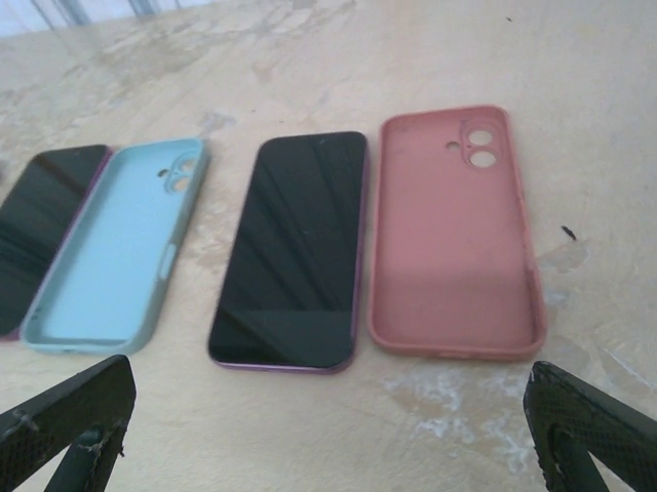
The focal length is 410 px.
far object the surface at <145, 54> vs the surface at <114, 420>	the surface at <145, 54>
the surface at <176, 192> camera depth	26.4 centimeters
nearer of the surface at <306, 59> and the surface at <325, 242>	the surface at <325, 242>
